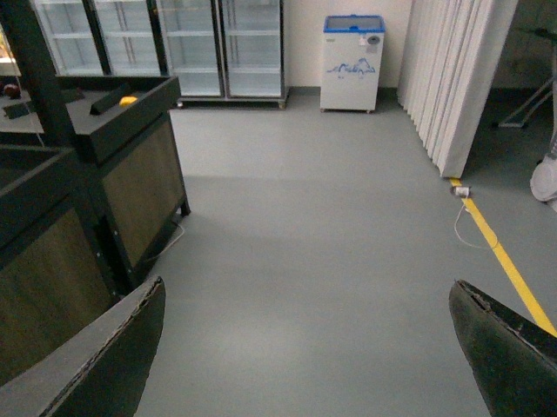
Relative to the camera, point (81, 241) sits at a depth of 104.9 cm.
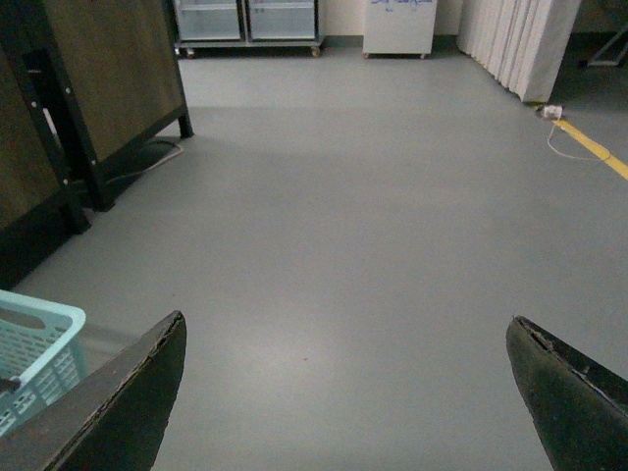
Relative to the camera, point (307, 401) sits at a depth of 66.3 cm.
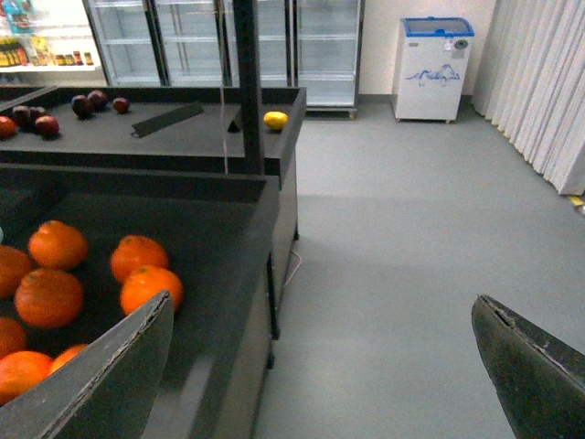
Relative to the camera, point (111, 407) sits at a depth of 7.1 cm.
